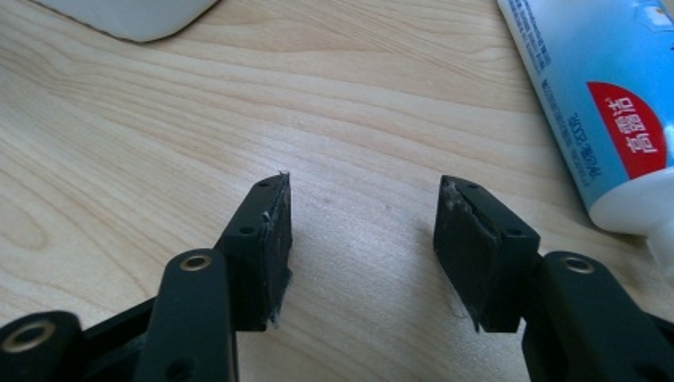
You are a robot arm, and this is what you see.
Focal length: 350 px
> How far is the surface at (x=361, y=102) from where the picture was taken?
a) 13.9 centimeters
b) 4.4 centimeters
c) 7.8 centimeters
a)
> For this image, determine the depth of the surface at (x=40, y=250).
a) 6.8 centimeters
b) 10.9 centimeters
b)
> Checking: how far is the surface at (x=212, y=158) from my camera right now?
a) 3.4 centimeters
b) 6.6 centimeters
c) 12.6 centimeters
c)
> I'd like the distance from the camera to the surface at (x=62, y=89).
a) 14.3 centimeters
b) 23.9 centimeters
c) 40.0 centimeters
a)
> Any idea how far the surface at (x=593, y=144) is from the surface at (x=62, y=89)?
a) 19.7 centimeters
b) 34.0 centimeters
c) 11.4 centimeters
a)
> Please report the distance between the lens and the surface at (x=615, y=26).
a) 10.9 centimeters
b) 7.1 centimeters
a)
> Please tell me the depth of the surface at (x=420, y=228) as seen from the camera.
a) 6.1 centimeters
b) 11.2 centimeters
b)
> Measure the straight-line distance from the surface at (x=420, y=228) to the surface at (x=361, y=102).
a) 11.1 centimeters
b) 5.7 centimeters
b)
